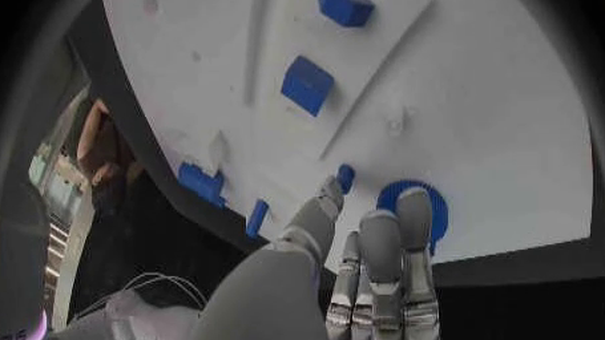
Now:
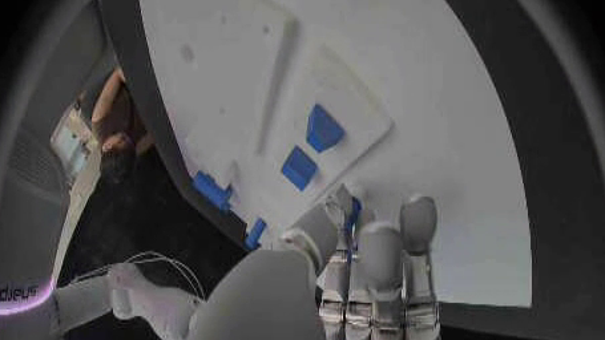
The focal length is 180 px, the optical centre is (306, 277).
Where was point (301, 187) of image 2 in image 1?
[313, 110]
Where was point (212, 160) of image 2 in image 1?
[194, 140]
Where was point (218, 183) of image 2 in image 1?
[206, 171]
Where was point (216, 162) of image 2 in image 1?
[199, 143]
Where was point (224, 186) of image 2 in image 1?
[212, 173]
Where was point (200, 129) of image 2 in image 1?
[175, 103]
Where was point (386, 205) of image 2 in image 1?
[431, 123]
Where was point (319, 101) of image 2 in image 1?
out of view
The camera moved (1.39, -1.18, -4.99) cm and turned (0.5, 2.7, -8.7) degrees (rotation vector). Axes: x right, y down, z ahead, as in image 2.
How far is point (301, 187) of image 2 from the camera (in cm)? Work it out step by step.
Same point in image 1: (313, 110)
Lens distortion: too large to triangulate
Depth by eye: about 12.4 cm
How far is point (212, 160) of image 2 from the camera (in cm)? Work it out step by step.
Same point in image 1: (194, 140)
Lens distortion: too large to triangulate
Depth by eye: about 19.6 cm
